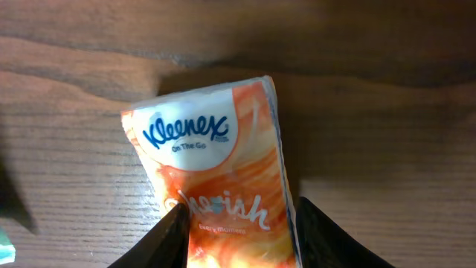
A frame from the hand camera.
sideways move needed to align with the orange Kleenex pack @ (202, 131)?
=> left by 0.011m
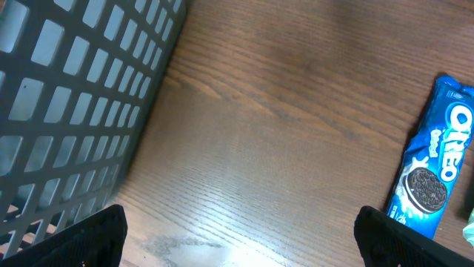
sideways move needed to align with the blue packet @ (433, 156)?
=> right by 0.213m
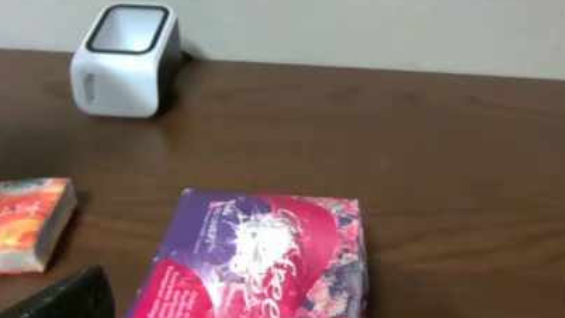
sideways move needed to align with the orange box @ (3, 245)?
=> left by 0.203m
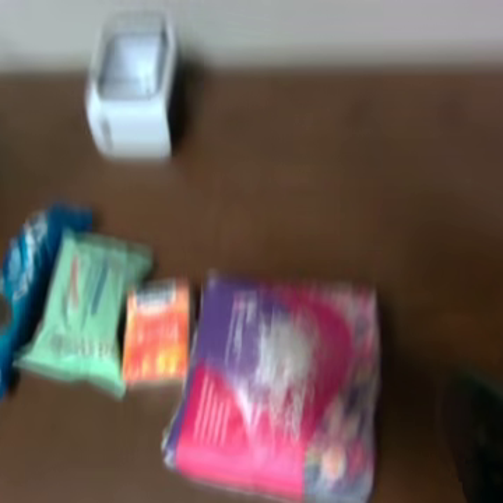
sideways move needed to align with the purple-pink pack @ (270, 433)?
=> right by 0.040m
